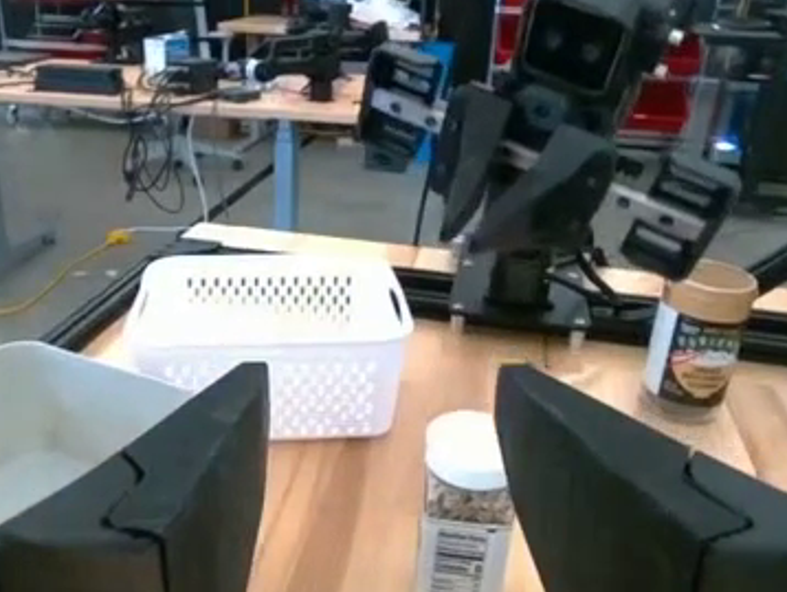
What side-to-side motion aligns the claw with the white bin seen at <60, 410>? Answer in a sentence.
The left/right displacement of the white bin seen at <60, 410> relative to the tool tip is 18.5 centimetres left.
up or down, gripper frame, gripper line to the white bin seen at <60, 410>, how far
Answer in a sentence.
The up/down offset of the white bin seen at <60, 410> from the tool axis, in the gripper's frame, is 18.8 centimetres down.
